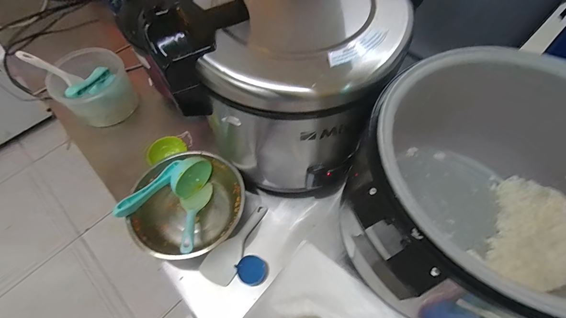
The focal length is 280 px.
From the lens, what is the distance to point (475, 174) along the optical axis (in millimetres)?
550

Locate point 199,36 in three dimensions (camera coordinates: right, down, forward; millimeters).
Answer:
(-114, -169, 382)

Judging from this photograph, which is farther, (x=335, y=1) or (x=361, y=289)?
(x=335, y=1)

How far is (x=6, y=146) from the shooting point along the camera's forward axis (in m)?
1.68

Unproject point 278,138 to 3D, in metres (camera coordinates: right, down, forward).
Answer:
(-0.009, -0.047, 0.645)

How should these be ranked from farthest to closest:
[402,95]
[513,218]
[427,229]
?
[513,218], [402,95], [427,229]

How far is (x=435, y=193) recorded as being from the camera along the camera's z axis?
1.739ft

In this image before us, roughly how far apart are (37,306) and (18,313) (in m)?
0.07

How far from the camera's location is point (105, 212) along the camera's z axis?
1474 millimetres

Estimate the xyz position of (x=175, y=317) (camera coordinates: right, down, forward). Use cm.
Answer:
(-47.5, 69.9, 122.9)

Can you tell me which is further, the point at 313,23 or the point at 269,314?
the point at 313,23

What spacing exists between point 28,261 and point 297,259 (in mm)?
1584

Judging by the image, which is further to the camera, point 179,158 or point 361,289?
point 179,158

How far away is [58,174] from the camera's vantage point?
162.0 cm

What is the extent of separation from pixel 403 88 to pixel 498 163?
0.32 meters

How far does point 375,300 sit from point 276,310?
19.1 cm

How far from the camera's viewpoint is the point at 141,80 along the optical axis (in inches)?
34.62

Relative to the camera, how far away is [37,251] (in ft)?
4.74

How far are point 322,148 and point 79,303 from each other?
1568 millimetres

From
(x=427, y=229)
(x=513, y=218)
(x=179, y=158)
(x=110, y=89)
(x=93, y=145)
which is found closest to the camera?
(x=427, y=229)

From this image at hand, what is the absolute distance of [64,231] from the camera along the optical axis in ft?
4.99

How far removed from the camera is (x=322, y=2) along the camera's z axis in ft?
2.08

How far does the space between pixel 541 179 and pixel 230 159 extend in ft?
1.99
